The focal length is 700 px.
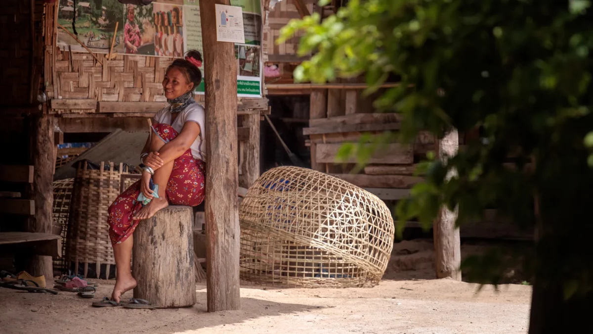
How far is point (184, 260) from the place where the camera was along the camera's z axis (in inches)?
211

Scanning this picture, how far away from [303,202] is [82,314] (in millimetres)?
3018

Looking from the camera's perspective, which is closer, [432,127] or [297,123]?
[432,127]

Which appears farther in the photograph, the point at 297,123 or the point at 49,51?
the point at 297,123

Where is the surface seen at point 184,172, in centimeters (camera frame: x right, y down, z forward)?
(-86, 5, 536)

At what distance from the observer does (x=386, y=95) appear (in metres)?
1.59

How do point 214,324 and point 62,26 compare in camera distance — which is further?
point 62,26

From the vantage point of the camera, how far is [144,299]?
5.30m

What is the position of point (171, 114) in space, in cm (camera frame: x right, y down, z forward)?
(-98, -41, 546)

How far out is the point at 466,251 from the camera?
11.0m

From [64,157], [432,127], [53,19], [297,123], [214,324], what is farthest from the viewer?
[297,123]

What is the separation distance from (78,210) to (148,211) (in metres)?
2.50

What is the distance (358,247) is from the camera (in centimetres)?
784

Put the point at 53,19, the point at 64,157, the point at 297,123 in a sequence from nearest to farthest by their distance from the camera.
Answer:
the point at 53,19 → the point at 64,157 → the point at 297,123

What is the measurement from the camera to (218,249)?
532 cm

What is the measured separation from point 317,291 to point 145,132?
3.30 metres

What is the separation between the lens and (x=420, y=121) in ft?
4.83

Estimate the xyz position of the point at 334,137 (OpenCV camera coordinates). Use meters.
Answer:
(0.69, -0.53, 12.54)

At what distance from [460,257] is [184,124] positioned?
5868 mm

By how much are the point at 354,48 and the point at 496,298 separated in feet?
20.3

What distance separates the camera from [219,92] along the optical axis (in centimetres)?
527

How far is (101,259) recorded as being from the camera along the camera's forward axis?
741 cm

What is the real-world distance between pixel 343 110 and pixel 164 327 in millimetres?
8354
